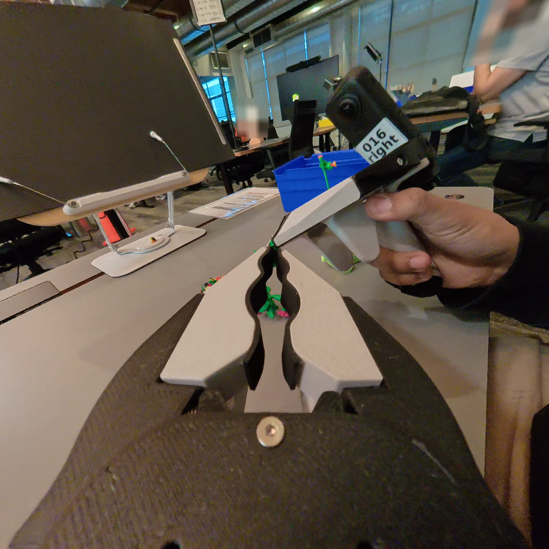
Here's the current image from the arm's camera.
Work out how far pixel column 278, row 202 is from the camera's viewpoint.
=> about 68.5 cm
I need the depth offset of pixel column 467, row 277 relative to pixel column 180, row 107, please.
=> about -26.7 cm
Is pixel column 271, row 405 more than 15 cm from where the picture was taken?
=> yes
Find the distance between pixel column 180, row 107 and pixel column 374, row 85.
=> about 42.7 cm
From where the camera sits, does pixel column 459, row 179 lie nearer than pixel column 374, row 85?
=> no
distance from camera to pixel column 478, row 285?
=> about 20.5 cm
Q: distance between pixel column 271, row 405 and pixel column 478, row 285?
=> about 21.0 cm
